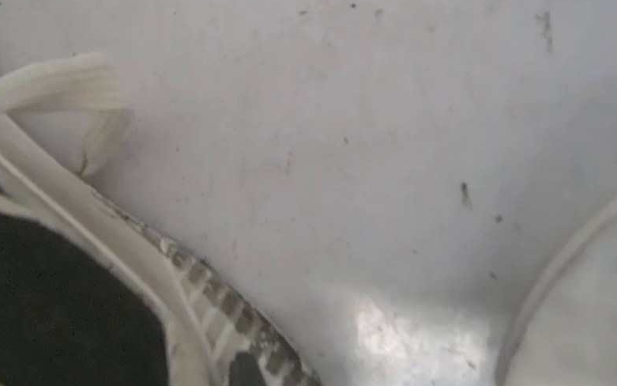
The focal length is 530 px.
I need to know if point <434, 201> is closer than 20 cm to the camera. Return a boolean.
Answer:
True
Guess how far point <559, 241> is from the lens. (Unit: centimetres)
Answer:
About 11.2 cm
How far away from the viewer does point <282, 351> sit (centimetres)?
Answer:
About 11.9 cm
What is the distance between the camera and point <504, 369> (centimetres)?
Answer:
About 12.0 cm
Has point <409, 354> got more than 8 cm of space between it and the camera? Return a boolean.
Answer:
True
